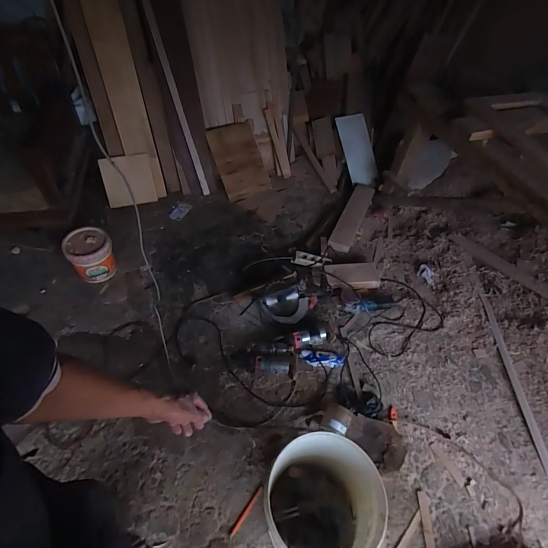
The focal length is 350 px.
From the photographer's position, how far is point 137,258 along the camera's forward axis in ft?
5.743

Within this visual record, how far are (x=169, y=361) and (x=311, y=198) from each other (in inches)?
51.19

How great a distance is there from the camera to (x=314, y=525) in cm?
104.2

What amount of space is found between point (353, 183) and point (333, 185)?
0.123 m

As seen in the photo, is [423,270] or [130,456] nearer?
[130,456]

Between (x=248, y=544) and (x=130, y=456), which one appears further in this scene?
(x=130, y=456)

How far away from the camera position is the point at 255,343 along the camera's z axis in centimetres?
146.0

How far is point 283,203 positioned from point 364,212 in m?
0.485

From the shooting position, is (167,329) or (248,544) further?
(167,329)

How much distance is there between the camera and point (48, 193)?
149.9cm

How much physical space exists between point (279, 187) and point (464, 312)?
4.201ft

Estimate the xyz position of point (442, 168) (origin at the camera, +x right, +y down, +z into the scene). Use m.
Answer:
(1.011, -0.631, 2.077)

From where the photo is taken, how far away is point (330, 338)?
1.490 meters

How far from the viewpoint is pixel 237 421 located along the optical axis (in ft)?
4.245

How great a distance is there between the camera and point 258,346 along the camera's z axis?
4.749ft

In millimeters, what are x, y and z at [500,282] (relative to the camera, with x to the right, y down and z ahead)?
(1092, 41, 1672)

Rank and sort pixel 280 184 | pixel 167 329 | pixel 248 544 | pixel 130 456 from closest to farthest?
1. pixel 248 544
2. pixel 130 456
3. pixel 167 329
4. pixel 280 184

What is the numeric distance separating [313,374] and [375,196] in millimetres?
1221

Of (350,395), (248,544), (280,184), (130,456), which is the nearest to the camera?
(248,544)

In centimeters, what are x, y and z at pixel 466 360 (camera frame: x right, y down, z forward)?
(85.3, 38.2, 153.6)

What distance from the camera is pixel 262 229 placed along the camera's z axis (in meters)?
1.977

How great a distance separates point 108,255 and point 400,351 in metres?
1.370

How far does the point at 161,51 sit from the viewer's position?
185.9 cm
